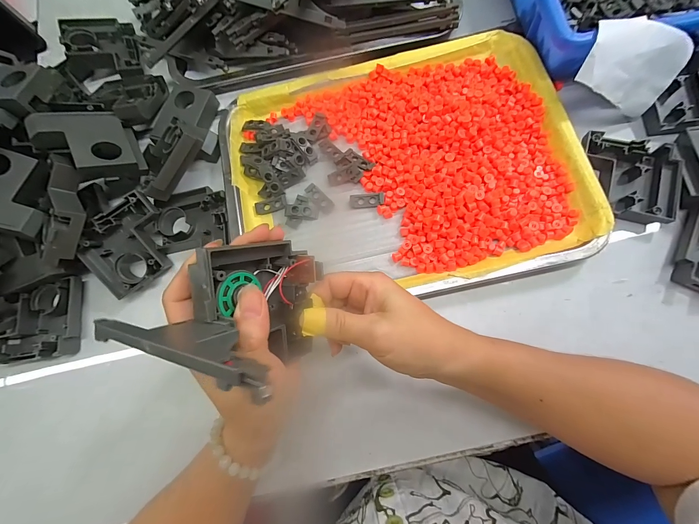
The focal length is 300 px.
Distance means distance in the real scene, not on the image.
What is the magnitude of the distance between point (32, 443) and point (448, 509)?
401mm

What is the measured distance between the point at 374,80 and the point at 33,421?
1.654 ft

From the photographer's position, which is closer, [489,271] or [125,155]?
[489,271]

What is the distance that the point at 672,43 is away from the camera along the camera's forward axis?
26.6cm

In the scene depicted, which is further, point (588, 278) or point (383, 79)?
point (383, 79)

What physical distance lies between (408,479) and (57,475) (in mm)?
338

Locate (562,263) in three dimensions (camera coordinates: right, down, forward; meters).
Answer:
(0.187, 0.001, 0.263)

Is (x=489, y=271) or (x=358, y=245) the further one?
(x=358, y=245)

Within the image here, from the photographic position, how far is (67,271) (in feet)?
1.000

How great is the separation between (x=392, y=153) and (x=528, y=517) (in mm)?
396

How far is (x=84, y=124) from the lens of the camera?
0.300 m

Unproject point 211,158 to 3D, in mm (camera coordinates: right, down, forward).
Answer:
(-153, -115, 335)

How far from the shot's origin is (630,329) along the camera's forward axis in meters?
0.266

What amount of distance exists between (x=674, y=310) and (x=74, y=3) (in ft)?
2.601

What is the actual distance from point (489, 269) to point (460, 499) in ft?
0.619

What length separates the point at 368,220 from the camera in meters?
0.308

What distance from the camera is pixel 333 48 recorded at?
345 millimetres

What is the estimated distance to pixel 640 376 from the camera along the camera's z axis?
209 millimetres

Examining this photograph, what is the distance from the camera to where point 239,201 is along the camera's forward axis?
0.313 meters

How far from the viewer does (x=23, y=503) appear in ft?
0.944

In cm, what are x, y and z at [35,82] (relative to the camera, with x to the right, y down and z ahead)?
(-30.0, -17.1, 28.7)
